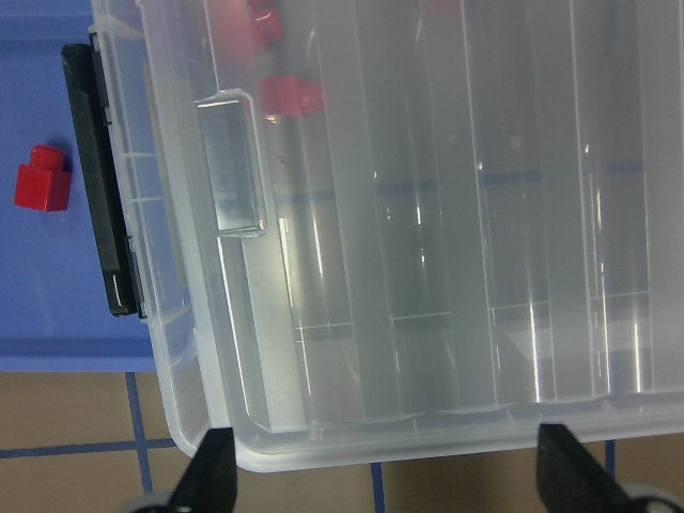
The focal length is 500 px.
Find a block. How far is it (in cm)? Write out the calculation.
Location: (43, 179)
Endpoints: (39, 210), (49, 146)
Size in the image = sqrt((49 - 39)^2 + (210 - 146)^2) = 65 px
True size: about 5.9 cm
Depth = focal length * true size / size in the image = 500 * 5.9 / 65 = 45.4 cm
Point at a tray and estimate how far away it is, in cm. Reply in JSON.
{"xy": [43, 310], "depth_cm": 48.5}
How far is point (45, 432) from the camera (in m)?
0.507
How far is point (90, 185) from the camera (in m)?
0.322
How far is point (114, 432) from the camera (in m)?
0.505
